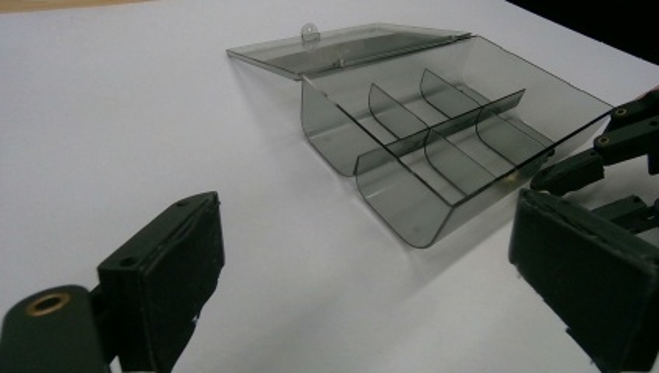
Judging by eye, pixel (476, 285) is 0.174m from the camera.
Pixel (341, 294) has a depth from the camera of 0.161m.
The vector from pixel (16, 122) to pixel (476, 285) has a length of 0.291m.
The z-distance from the camera to pixel (261, 240) is 0.176m.
Pixel (630, 179) sits 0.252m from the camera.
The distance between the lens and pixel (229, 202) is 0.190m.
From pixel (261, 240) to pixel (622, 56) it is 0.512m.
Ranking pixel (16, 122) and pixel (622, 56) by depth, the farther comes out as pixel (622, 56).
